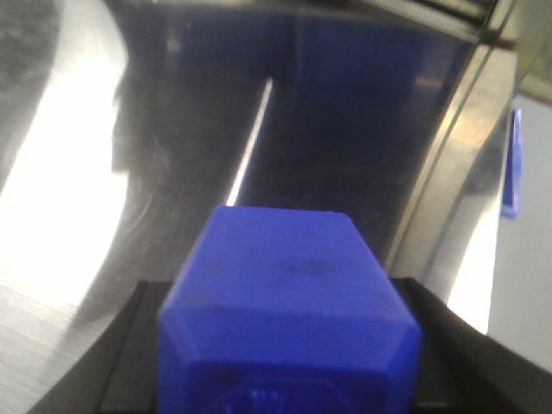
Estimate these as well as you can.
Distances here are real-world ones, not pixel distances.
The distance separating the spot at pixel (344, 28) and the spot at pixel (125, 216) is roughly thirty-seven centimetres.
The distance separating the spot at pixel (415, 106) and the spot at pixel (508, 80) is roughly thirteen centimetres.
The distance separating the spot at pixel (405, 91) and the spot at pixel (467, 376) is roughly forty-two centimetres.
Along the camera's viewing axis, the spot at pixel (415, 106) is forty-four centimetres out.
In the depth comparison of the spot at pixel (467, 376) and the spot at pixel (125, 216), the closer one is the spot at pixel (467, 376).
